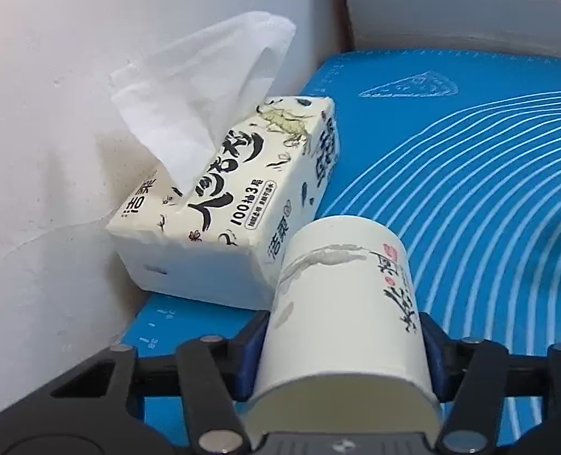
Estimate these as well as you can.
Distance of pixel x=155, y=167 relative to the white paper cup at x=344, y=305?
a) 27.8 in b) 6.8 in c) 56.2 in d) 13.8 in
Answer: b
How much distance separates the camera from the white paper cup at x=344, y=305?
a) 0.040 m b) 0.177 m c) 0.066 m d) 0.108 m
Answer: d
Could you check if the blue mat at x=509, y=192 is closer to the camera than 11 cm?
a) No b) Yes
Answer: a
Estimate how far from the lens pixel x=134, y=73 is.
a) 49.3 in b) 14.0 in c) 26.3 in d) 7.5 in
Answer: d
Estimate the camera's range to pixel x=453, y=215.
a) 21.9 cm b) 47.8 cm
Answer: a
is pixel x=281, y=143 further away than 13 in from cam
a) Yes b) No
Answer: b
